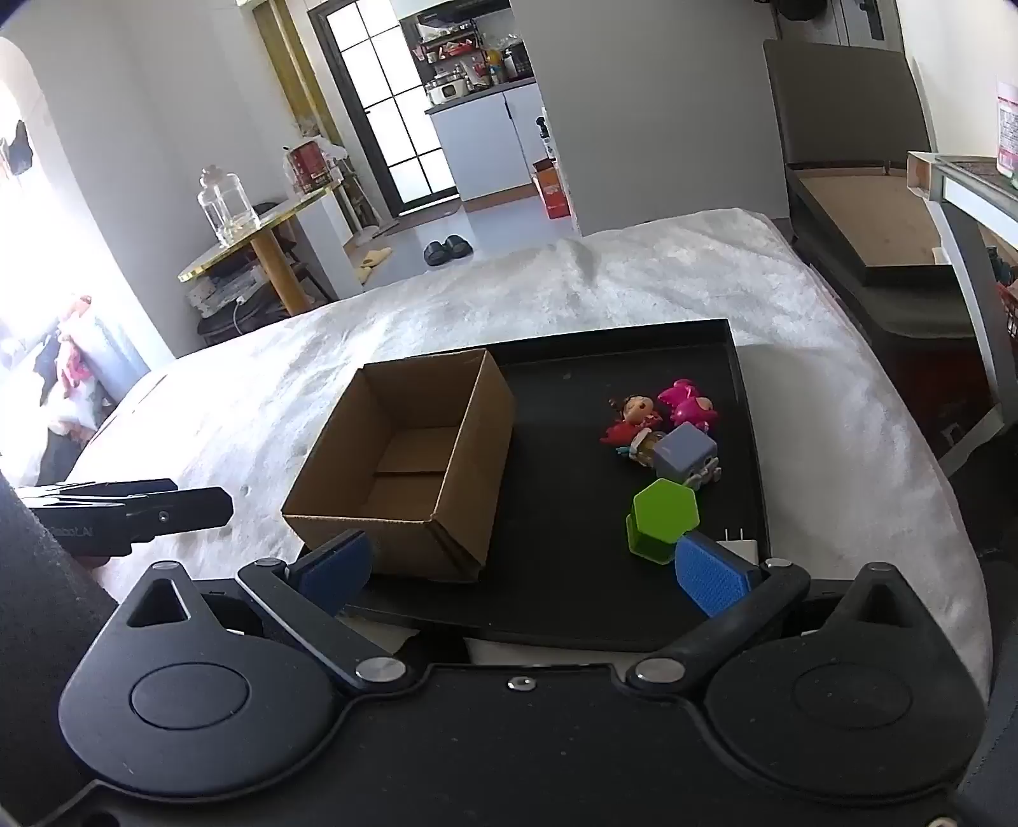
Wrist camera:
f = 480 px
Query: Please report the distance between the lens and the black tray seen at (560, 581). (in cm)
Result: 35.7 centimetres
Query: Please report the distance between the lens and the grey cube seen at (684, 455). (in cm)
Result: 35.9 centimetres
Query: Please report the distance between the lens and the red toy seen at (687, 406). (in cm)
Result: 41.1 centimetres
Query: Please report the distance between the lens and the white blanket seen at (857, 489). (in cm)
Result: 31.6 centimetres
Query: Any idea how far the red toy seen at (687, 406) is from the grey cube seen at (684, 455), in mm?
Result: 68 millimetres
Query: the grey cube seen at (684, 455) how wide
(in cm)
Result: 5.4 centimetres
